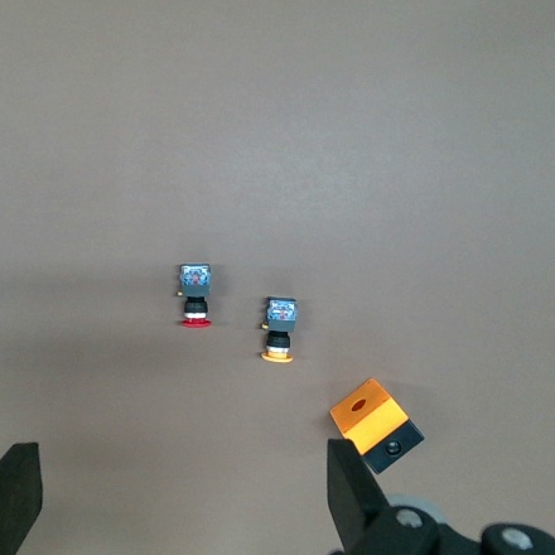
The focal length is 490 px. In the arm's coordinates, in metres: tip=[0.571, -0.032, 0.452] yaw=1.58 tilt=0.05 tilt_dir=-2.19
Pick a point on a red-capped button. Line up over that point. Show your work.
Red-capped button: pixel (196, 298)
Spot straight below the gripper: (218, 287)
Error right in the image ≈ -0.027 m
Error up in the image ≈ -0.011 m
Image right, in the arm's axes = (cos(yaw), sin(yaw)) = (cos(1.58), sin(1.58)) = (-0.009, 1.000)
Image up, in the arm's axes = (-sin(yaw), cos(yaw)) = (-1.000, -0.009)
Move = error right × image right + error up × image up = -0.027 × (-0.009, 1.000) + (-0.011) × (-1.000, -0.009) = (0.011, -0.027) m
Target = tip + move = (0.571, -0.032) + (0.011, -0.027) = (0.582, -0.059) m
Length of the move = √(0.011² + (-0.027)²) = 0.029 m
Lined up already (within 0.02 m)? 0.029 ≥ 0.02, so no
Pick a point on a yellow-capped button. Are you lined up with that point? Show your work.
Yellow-capped button: pixel (280, 331)
Spot straight below the gripper: (218, 287)
Error right in the image ≈ 0.077 m
Error up in the image ≈ -0.053 m
Image right, in the arm's axes = (cos(yaw), sin(yaw)) = (cos(1.58), sin(1.58)) = (-0.009, 1.000)
Image up, in the arm's axes = (-sin(yaw), cos(yaw)) = (-1.000, -0.009)
Move = error right × image right + error up × image up = 0.077 × (-0.009, 1.000) + (-0.053) × (-1.000, -0.009) = (0.052, 0.077) m
Target = tip + move = (0.571, -0.032) + (0.052, 0.077) = (0.623, 0.045) m
Length of the move = √(0.052² + 0.077²) = 0.093 m
Lined up (within 0.02 m)? 0.093 ≥ 0.02, so no
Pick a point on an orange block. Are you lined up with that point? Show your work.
Orange block: pixel (373, 420)
Spot straight below the gripper: (218, 287)
Error right in the image ≈ 0.178 m
Error up in the image ≈ -0.146 m
Image right, in the arm's axes = (cos(yaw), sin(yaw)) = (cos(1.58), sin(1.58)) = (-0.009, 1.000)
Image up, in the arm's axes = (-sin(yaw), cos(yaw)) = (-1.000, -0.009)
Move = error right × image right + error up × image up = 0.178 × (-0.009, 1.000) + (-0.146) × (-1.000, -0.009) = (0.144, 0.179) m
Target = tip + move = (0.571, -0.032) + (0.144, 0.179) = (0.715, 0.147) m
Length of the move = √(0.144² + 0.179²) = 0.230 m
Lined up (within 0.02 m)? 0.230 ≥ 0.02, so no
